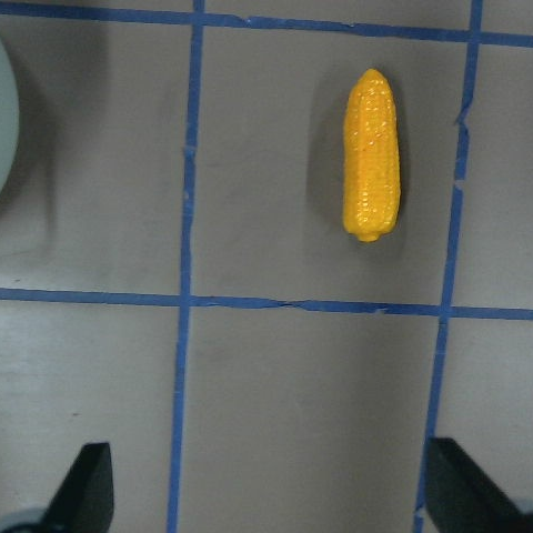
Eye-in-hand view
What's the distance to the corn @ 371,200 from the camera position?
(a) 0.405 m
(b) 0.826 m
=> a
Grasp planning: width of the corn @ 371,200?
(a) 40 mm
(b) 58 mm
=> a
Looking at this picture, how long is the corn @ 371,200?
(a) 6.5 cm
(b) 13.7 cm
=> b
